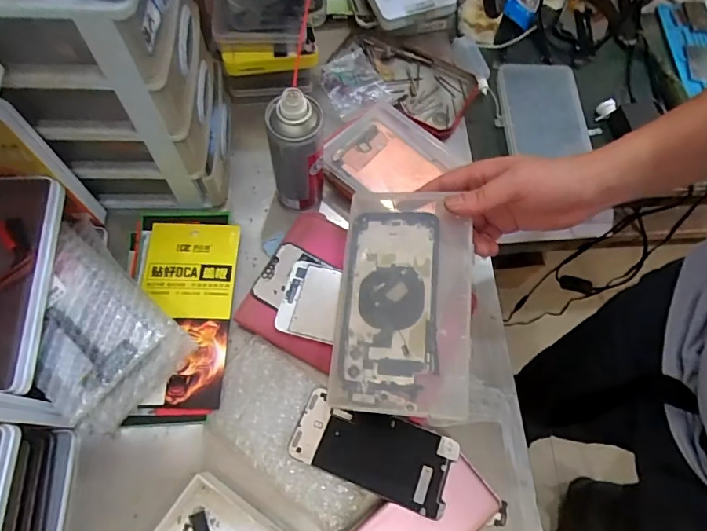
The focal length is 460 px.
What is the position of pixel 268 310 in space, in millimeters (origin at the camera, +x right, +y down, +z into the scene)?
(-82, 44, 448)

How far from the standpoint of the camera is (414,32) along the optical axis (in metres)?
0.605

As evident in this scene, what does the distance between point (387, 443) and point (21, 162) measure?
0.385 meters

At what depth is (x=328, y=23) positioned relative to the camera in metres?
0.591

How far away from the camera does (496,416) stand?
1.457 feet

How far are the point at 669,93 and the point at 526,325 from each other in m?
0.662

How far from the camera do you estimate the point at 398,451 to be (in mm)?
413

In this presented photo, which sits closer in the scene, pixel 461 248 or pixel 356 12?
pixel 461 248

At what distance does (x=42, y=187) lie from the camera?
1.290 ft

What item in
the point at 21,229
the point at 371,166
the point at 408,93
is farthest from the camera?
the point at 408,93

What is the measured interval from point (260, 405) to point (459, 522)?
0.200 metres

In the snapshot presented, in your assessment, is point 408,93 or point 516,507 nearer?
point 516,507

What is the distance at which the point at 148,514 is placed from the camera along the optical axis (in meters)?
0.402

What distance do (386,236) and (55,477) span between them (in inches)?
13.87

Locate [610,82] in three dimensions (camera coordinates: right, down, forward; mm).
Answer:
(376, -267, 680)

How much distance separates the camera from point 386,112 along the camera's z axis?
0.520 m

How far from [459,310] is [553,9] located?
1.798ft

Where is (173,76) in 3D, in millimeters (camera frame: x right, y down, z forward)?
(-141, -148, 364)

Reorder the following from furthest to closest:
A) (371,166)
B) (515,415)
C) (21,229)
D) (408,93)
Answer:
(408,93)
(371,166)
(515,415)
(21,229)

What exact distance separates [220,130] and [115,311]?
22.1 centimetres

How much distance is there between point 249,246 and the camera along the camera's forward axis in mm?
497

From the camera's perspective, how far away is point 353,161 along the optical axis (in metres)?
0.497
